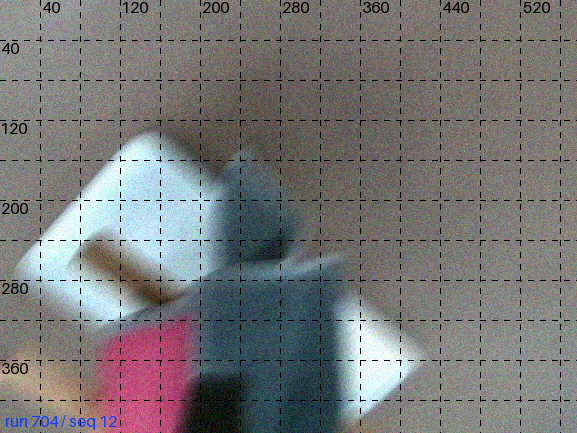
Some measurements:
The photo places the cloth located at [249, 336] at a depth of 21.2 cm.
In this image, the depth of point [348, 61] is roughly 32.2 cm.
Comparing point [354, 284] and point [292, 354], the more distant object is point [354, 284].
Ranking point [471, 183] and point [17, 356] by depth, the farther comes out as point [471, 183].
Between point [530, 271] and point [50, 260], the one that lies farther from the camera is point [530, 271].
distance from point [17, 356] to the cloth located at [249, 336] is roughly 8.3 cm
